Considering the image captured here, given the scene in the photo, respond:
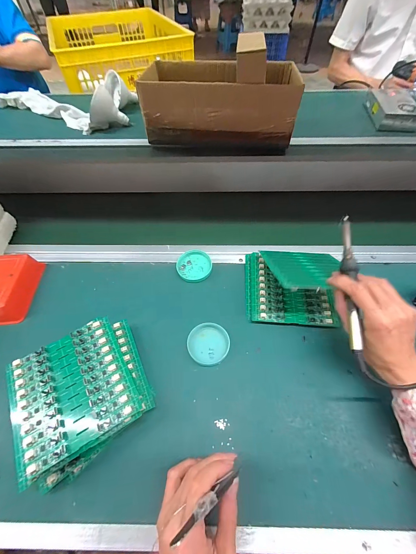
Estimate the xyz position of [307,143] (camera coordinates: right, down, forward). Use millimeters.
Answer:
(339, -458, 812)

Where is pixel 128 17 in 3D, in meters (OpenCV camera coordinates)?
(-0.515, -1.691, 1.549)

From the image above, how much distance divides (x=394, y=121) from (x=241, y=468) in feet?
3.235

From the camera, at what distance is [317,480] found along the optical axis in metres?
0.283

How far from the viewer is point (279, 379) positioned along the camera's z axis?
347mm

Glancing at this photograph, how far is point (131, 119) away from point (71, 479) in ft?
3.110

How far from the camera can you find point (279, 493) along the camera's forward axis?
0.276 metres

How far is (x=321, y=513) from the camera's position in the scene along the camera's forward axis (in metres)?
0.266

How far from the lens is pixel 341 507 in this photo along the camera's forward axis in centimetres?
26.8

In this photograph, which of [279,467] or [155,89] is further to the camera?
[155,89]

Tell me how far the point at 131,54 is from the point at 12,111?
1.922 ft

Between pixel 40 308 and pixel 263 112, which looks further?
pixel 263 112

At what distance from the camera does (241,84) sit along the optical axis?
58.2cm

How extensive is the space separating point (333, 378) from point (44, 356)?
1.323ft

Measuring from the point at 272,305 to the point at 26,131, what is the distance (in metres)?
1.017

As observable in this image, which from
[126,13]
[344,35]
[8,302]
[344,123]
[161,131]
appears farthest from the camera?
[126,13]

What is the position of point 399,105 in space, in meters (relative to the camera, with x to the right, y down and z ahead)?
(0.587, -0.527, 0.731)

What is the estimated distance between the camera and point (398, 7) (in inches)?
35.07

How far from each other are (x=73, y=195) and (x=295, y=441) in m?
0.703

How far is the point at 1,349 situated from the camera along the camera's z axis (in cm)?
37.5

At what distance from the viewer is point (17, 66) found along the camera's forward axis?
0.957m

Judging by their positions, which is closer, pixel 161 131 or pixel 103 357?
pixel 103 357

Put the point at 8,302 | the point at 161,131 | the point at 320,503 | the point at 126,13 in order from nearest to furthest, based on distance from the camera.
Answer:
1. the point at 320,503
2. the point at 8,302
3. the point at 161,131
4. the point at 126,13
